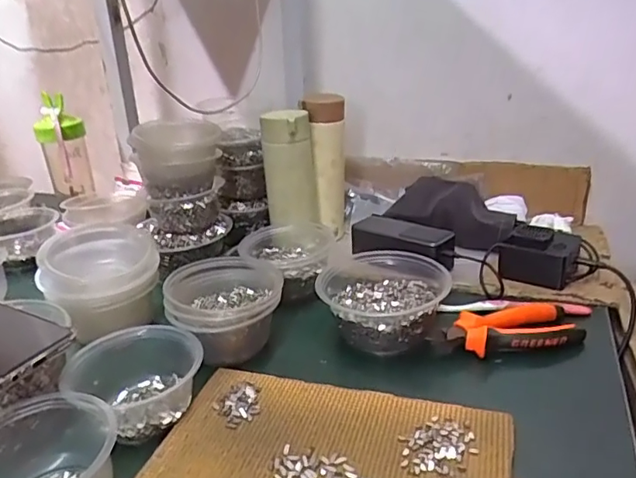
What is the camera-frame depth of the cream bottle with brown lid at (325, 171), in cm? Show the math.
Edges: (337, 94), (337, 237)
True size across the line of sight: about 20.5 cm
Apparent size = 237 - 94 = 143 px
Focal length: about 530 px
Distance = focal length * true size / apparent size = 530 * 20.5 / 143 = 76.0 cm
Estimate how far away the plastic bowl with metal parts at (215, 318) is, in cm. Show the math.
Edges: (162, 292), (282, 292)
True size across the line of sight: about 12.4 cm
Apparent size = 282 - 162 = 120 px
Distance = focal length * true size / apparent size = 530 * 12.4 / 120 = 54.8 cm
